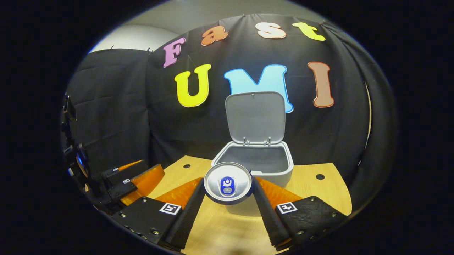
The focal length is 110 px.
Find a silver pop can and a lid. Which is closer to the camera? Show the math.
Silver pop can: pixel (227, 181), depth ≈ 12.3 cm
Lid: pixel (254, 108), depth ≈ 34.8 cm
Compare the depths: 12.3 < 34.8
Closer to the camera: silver pop can
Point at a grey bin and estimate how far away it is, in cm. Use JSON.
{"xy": [256, 149], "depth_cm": 40.1}
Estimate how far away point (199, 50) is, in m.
0.581
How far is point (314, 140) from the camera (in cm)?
52.4
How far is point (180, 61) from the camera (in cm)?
65.1
